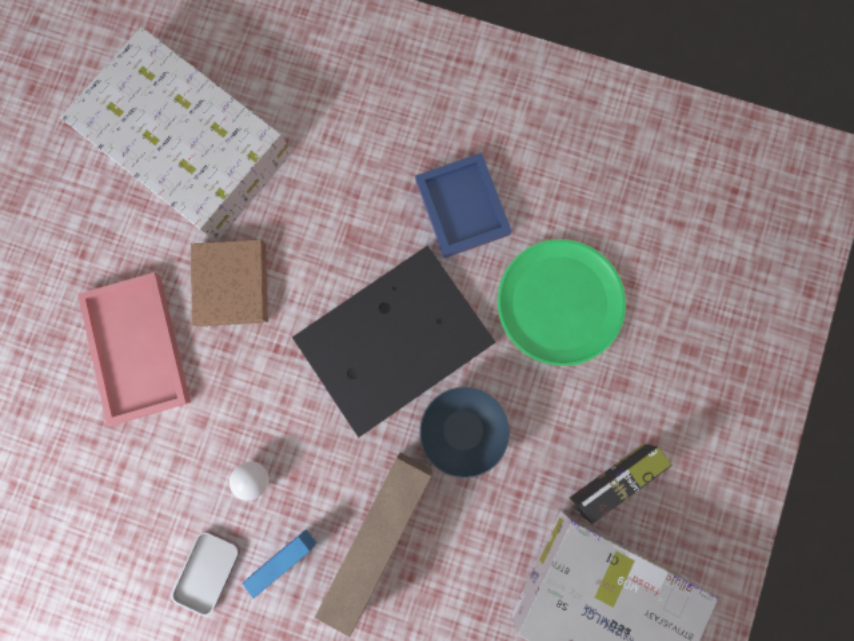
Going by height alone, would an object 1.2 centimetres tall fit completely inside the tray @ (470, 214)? no
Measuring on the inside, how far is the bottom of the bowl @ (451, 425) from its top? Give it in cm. 3.1 centimetres
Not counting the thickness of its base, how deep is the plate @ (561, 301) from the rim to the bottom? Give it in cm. 0.8 centimetres
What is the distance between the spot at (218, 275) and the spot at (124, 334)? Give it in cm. 12.4 centimetres
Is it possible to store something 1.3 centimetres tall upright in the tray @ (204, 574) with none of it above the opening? no
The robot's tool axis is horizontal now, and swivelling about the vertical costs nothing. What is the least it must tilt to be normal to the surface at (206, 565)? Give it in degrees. 90°
